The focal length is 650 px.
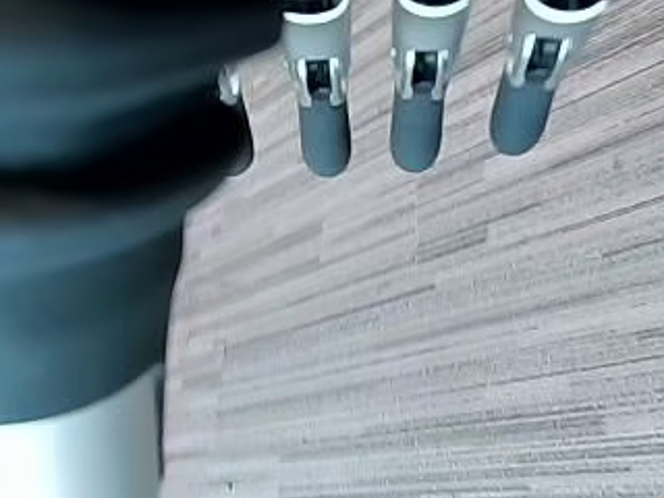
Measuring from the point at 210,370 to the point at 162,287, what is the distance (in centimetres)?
100.8

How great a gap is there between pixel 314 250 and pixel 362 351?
0.643ft

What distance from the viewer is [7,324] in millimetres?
65

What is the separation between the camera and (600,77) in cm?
77.1

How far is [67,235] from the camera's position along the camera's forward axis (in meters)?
0.06

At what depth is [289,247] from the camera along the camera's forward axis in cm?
102.5

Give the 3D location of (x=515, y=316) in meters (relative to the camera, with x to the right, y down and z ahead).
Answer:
(0.203, 0.076, 0.737)

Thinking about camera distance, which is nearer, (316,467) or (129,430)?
(129,430)

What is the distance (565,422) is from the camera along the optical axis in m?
0.67

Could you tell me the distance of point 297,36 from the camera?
13.5cm

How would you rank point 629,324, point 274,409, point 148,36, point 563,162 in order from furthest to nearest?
1. point 274,409
2. point 563,162
3. point 629,324
4. point 148,36

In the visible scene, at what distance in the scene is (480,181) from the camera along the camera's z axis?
0.83m

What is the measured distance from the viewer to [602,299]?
68.3cm

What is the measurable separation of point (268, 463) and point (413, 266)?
0.34 m

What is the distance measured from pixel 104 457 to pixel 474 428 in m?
0.69

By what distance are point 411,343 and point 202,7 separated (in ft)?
2.56

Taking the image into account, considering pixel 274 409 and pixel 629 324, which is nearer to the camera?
pixel 629 324

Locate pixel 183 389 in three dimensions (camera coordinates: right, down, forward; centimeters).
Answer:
(-25.1, 23.8, 108.2)

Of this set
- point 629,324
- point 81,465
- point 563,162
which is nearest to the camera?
point 81,465

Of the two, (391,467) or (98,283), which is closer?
(98,283)

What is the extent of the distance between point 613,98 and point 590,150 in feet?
0.20

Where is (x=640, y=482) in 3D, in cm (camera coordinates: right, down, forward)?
(27.9, 21.3, 60.3)

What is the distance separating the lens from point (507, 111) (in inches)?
6.38
